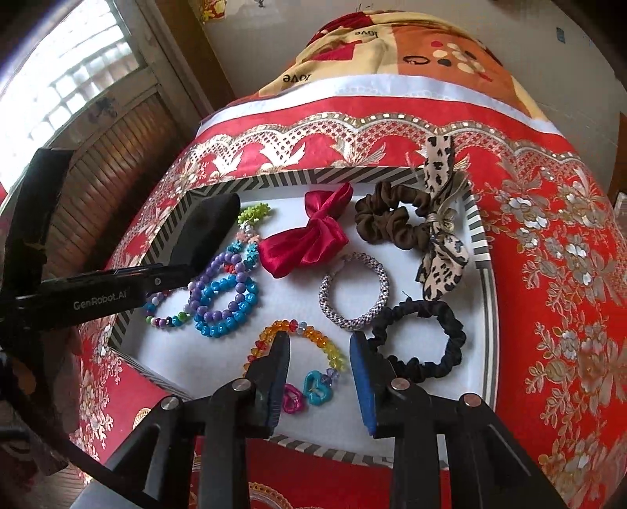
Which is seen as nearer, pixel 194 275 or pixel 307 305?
pixel 307 305

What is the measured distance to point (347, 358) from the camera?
0.521 ft

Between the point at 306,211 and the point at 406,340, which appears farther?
the point at 306,211

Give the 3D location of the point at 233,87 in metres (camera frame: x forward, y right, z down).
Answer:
(0.595, -0.279, -0.648)

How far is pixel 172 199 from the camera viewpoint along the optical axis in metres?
0.366

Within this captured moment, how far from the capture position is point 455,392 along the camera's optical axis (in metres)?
0.127

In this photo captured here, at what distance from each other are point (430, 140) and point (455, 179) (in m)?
0.040

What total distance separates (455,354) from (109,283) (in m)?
0.207

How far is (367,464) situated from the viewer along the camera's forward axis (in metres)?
0.092

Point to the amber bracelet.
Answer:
[310, 337]

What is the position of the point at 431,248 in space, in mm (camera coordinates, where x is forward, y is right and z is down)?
(173, 91, -23)

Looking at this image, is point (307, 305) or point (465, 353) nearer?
point (465, 353)

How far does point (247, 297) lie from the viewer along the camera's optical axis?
0.198 m

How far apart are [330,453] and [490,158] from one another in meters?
0.332

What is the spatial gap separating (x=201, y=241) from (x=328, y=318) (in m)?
0.152

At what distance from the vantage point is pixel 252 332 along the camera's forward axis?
0.188 m

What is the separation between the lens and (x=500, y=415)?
108mm

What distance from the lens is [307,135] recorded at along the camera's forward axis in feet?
0.959
